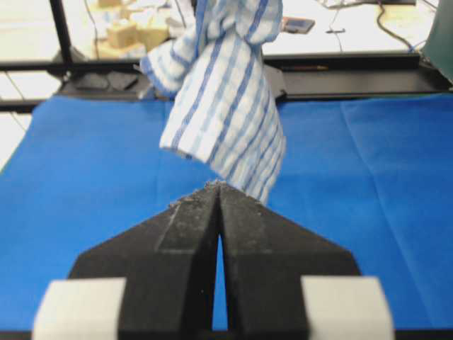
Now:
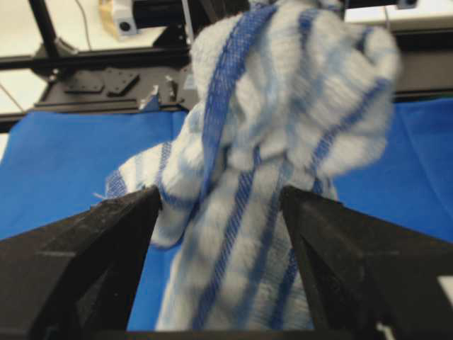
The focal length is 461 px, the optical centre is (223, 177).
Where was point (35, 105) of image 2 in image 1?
[54, 94]
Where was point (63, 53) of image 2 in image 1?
[76, 59]
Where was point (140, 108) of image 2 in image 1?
[139, 97]
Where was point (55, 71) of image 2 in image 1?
[68, 73]
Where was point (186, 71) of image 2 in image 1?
hidden
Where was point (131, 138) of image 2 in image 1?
[132, 118]
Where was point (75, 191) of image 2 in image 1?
[88, 150]
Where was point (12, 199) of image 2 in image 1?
[37, 154]
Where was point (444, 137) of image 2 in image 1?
[373, 123]
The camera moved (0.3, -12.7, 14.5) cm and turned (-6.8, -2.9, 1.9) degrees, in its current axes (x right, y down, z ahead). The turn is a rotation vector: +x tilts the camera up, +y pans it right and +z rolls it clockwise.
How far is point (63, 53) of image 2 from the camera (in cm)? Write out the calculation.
Same point in image 1: (76, 59)
Lens distortion: small
With the camera's turn undone = (76, 59) rotated by (6.8, 2.9, -1.9) degrees = (92, 6)
Disparity in y = 6 − 53 = -47 px
Pixels from centre = 6 − 177 = -171 px
Depth = (focal length × move down − pixels from centre × move ahead) ÷ disparity = (461 × (-12.7) − (-171) × 14.5) ÷ (-47) = (-5854.7 − (-2479.5)) ÷ (-47) = -3375.2 ÷ (-47) = 71.8 cm
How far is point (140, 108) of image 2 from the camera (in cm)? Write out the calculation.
Same point in image 1: (139, 97)
Lens distortion: small
With the camera's turn undone = (139, 97) rotated by (6.8, 2.9, -1.9) degrees = (157, 43)
Disparity in y = 43 − 108 = -65 px
Pixels from centre = 43 − 177 = -134 px
Depth = (focal length × move down − pixels from centre × move ahead) ÷ disparity = (461 × (-12.7) − (-134) × 14.5) ÷ (-65) = (-5854.7 − (-1943)) ÷ (-65) = -3911.7 ÷ (-65) = 60.2 cm
